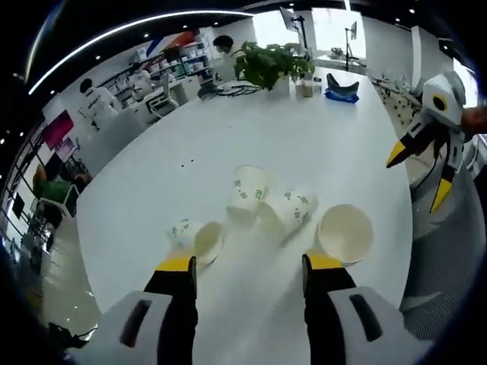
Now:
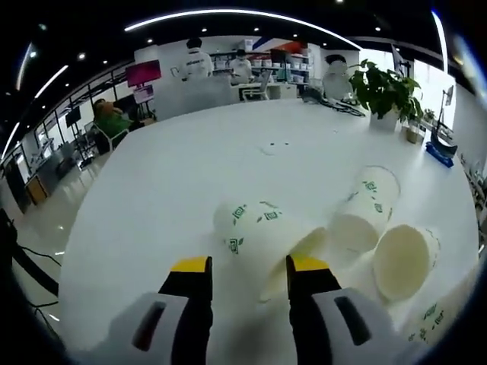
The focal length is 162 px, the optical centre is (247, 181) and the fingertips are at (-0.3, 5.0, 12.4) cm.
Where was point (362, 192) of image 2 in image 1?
[233, 189]
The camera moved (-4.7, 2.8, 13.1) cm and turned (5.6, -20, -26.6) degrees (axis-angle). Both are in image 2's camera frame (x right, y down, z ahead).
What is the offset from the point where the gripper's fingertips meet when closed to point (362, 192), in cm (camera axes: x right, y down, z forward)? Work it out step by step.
In image 1: (233, 189)
Lens distortion: too large to triangulate
Estimated depth ≈ 13.3 cm
Right of the camera ≈ 11.6 cm
Down from the camera ≈ 1.1 cm
From the fingertips = (right, down, depth) - fingertips = (11.6, 1.1, 13.3) - (-0.3, 5.0, 12.4) = (11.9, -3.9, 0.9) cm
Between the fingers? no
